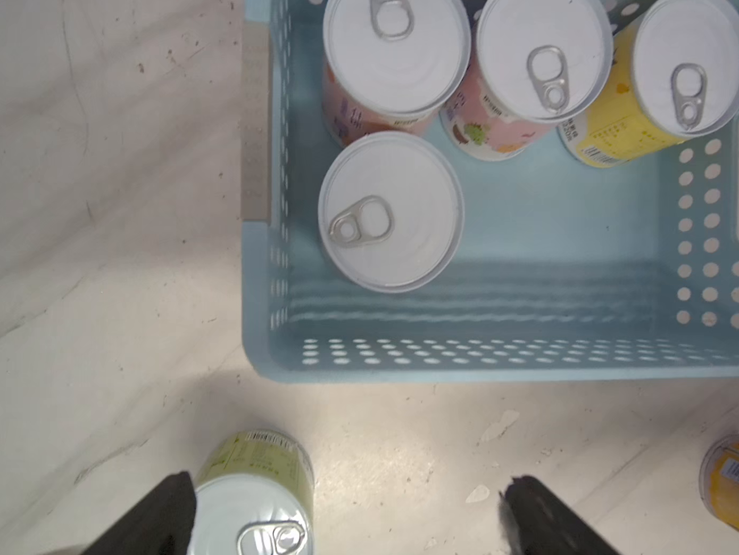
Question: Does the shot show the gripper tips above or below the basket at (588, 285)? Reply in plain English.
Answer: The gripper tips appear below the basket at (588, 285) in the shot.

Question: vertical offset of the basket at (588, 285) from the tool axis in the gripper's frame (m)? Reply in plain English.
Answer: The gripper should go 0.025 m down.

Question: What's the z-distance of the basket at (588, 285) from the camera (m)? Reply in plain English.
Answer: It's 0.260 m away.

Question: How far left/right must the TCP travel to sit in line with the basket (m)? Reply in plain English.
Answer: Best guess: 0.170 m to the right.

